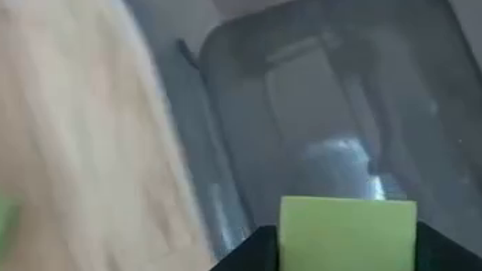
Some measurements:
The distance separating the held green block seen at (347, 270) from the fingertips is 1.7cm.
